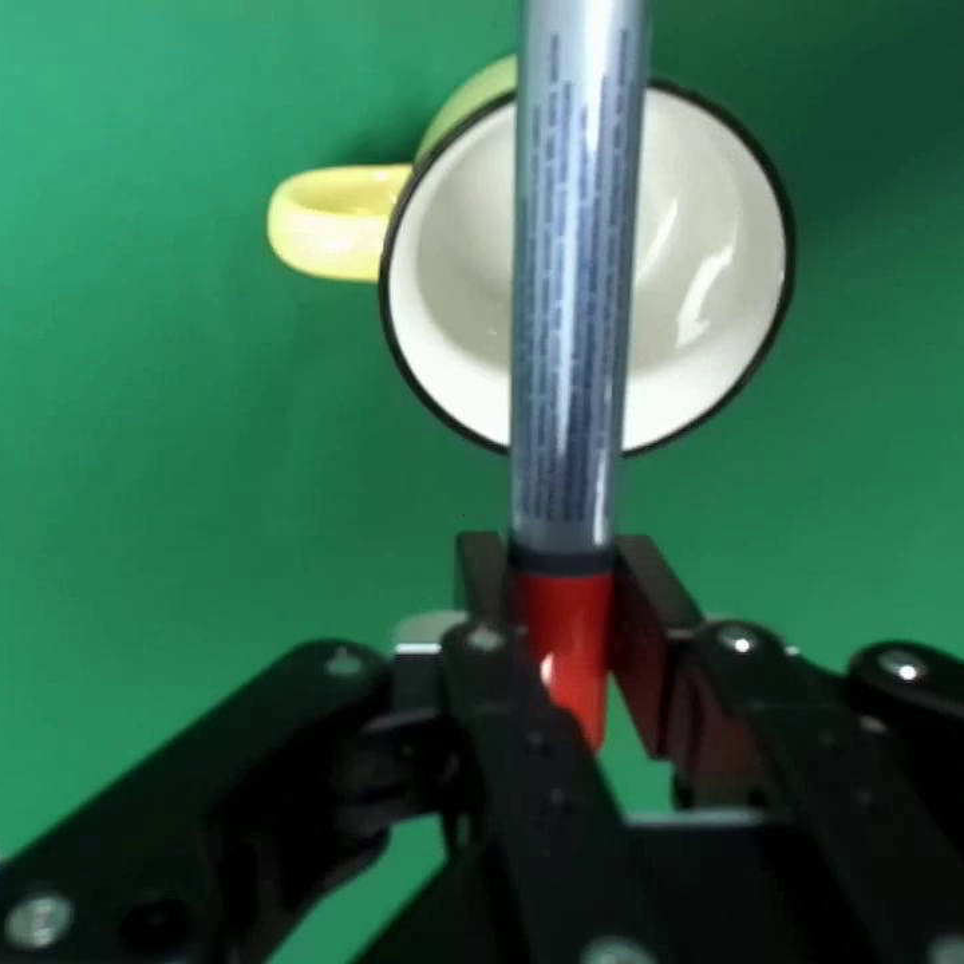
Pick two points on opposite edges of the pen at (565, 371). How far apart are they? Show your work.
Actual size ≈ 1.7 cm
Edges: (511, 369), (626, 375)
Apparent size = √((626 − 511)² + (375 − 369)²) = 115 px
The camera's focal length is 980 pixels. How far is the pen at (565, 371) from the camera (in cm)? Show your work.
Depth = focal length × actual size ÷ apparent size = 980 × 1.7 ÷ 115 = 14.5 cm
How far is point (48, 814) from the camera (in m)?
0.49
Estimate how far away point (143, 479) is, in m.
0.38
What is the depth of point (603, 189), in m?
0.14
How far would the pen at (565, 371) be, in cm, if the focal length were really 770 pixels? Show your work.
Depth = focal length × actual size ÷ apparent size = 770 × 1.7 ÷ 115 = 11.4 cm
